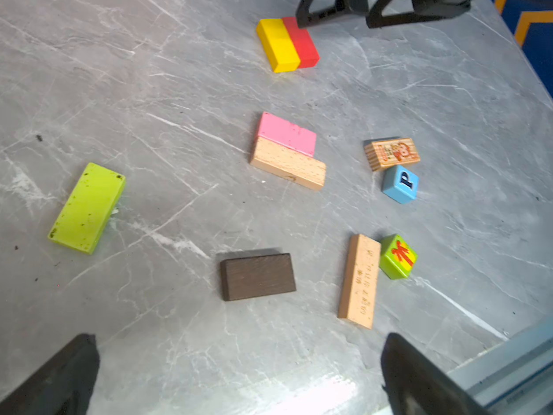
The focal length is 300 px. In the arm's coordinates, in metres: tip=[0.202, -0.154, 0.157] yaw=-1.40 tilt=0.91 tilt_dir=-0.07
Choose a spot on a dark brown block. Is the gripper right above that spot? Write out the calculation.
Dark brown block: pixel (254, 276)
Where the gripper would land: (178, 334)
Gap right in the picture ≈ 0.056 m
Gap up in the picture ≈ 0.040 m
Picture right, in the arm's axes = (cos(yaw), sin(yaw)) = (cos(-1.40), sin(-1.40)) = (0.170, -0.985)
Picture up, in the arm's axes = (-sin(yaw), cos(yaw)) = (0.985, 0.170)
Move = gap right * picture right + gap up * picture up = 0.056 * (0.170, -0.985) + 0.040 * (0.985, 0.170) = (0.049, -0.048) m
Goal = tip + move = (0.202, -0.154) + (0.049, -0.048) = (0.251, -0.202) m
Distance to move = sqrt(0.049^2 + (-0.048)^2) = 0.069 m
Lined up (within 0.02 m)? 0.069 >= 0.02, so no
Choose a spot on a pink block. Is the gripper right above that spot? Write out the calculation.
Pink block: pixel (283, 133)
Where the gripper would land: (178, 334)
Gap right in the picture ≈ 0.089 m
Gap up in the picture ≈ 0.170 m
Picture right, in the arm's axes = (cos(yaw), sin(yaw)) = (cos(-1.40), sin(-1.40)) = (0.170, -0.985)
Picture up, in the arm's axes = (-sin(yaw), cos(yaw)) = (0.985, 0.170)
Move = gap right * picture right + gap up * picture up = 0.089 * (0.170, -0.985) + 0.170 * (0.985, 0.170) = (0.183, -0.059) m
Goal = tip + move = (0.202, -0.154) + (0.183, -0.059) = (0.385, -0.213) m
Distance to move = sqrt(0.183^2 + (-0.059)^2) = 0.192 m
Lined up (within 0.02 m)? 0.192 >= 0.02, so no
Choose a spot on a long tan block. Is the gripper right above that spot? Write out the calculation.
Long tan block: pixel (275, 158)
Where the gripper would land: (178, 334)
Gap right in the picture ≈ 0.078 m
Gap up in the picture ≈ 0.143 m
Picture right, in the arm's axes = (cos(yaw), sin(yaw)) = (cos(-1.40), sin(-1.40)) = (0.170, -0.985)
Picture up, in the arm's axes = (-sin(yaw), cos(yaw)) = (0.985, 0.170)
Move = gap right * picture right + gap up * picture up = 0.078 * (0.170, -0.985) + 0.143 * (0.985, 0.170) = (0.154, -0.053) m
Goal = tip + move = (0.202, -0.154) + (0.154, -0.053) = (0.356, -0.207) m
Distance to move = sqrt(0.154^2 + (-0.053)^2) = 0.163 m
Lined up (within 0.02 m)? 0.163 >= 0.02, so no
